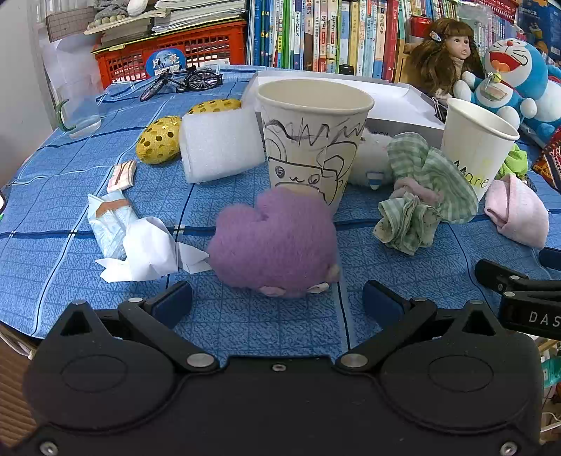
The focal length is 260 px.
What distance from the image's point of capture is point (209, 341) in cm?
12.6

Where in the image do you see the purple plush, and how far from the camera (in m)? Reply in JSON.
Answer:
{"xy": [274, 242], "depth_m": 0.134}

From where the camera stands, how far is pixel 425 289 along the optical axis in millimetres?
147

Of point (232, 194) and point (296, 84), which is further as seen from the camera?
point (232, 194)

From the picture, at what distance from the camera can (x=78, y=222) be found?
18.5 centimetres

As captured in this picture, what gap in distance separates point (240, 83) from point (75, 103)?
32.0cm

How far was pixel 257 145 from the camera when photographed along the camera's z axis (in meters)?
0.180

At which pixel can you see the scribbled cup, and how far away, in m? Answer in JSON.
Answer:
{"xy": [314, 140], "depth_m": 0.138}

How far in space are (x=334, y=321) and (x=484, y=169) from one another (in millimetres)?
172

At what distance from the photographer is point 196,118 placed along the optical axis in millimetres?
161

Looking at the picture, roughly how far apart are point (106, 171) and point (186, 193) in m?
0.121

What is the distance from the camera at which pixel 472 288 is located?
0.469 ft

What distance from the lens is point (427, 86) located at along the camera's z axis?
1.536 feet

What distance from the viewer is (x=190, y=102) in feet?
1.241

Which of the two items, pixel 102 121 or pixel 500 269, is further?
pixel 102 121

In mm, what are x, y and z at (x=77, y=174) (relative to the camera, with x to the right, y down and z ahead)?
(-242, -56, 242)

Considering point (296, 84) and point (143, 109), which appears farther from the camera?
point (143, 109)

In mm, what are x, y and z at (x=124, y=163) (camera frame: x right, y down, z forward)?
(-159, -59, 230)

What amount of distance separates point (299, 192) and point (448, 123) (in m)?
0.142
